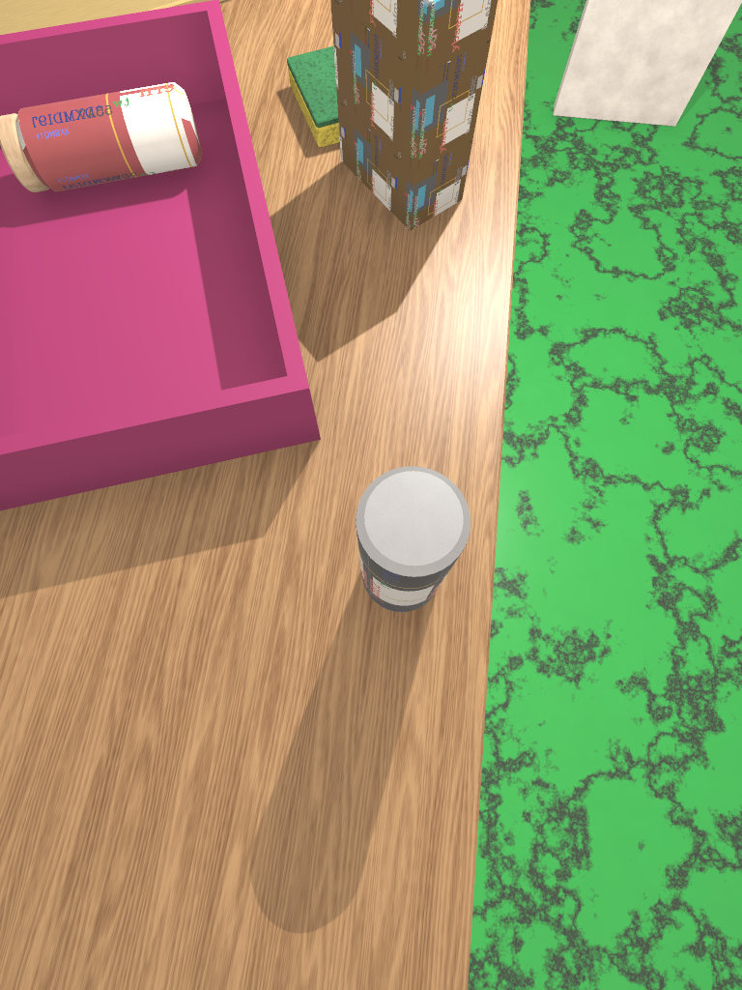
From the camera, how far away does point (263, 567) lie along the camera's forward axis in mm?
379

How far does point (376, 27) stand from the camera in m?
0.361

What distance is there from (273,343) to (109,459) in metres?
0.153

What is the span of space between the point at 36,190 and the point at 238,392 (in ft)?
1.025

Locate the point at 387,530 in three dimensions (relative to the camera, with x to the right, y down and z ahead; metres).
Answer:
(0.008, 0.016, 0.248)

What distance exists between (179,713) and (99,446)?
176 mm

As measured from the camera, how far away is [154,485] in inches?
15.71

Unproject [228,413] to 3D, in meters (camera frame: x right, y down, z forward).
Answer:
(-0.089, -0.051, 0.344)

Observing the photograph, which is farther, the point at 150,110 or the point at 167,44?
the point at 167,44

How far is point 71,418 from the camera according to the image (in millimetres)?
414

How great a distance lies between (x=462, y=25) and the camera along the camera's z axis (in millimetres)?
341

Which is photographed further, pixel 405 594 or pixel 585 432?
pixel 585 432

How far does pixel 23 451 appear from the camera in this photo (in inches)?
12.96

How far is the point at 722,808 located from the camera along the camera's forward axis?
39.37 inches

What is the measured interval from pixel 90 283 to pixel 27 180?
0.100 meters

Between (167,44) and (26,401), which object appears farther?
(167,44)

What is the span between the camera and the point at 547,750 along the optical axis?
1.034 metres

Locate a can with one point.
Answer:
(410, 536)
